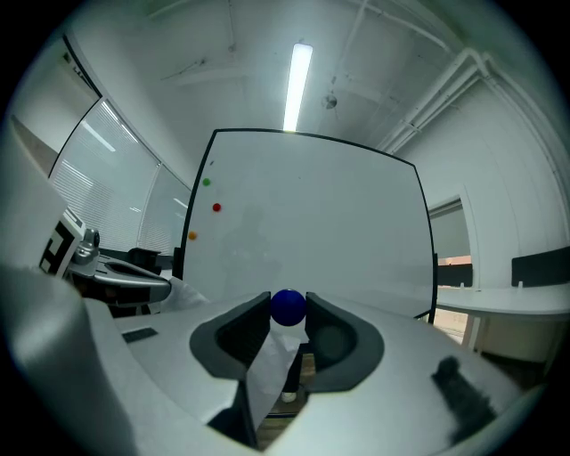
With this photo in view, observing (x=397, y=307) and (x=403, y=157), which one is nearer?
(x=397, y=307)

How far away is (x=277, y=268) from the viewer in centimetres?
42.5

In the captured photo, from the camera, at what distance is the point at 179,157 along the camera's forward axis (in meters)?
1.812

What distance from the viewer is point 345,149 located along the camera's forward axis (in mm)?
560

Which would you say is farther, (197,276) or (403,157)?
(403,157)

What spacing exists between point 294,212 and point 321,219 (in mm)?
103

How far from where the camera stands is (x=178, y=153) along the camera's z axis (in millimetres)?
1753

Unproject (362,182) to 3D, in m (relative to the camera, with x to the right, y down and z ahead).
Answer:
(0.330, -0.199, 0.531)

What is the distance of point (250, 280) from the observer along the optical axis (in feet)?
1.338

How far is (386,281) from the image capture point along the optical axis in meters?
0.454

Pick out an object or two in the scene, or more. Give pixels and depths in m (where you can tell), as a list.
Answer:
- round blue magnet [289, 306]: 0.099 m
- whiteboard [312, 222]: 0.468 m
- paper [264, 369]

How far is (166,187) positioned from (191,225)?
7.732 ft

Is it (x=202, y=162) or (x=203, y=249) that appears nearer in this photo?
(x=203, y=249)

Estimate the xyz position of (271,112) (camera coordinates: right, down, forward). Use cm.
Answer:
(-25.4, -184.1, 176.4)

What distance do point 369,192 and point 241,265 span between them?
58.5 cm

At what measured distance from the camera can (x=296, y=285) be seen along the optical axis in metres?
0.420

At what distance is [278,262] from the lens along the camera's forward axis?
429mm

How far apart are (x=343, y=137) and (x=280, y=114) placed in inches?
48.09
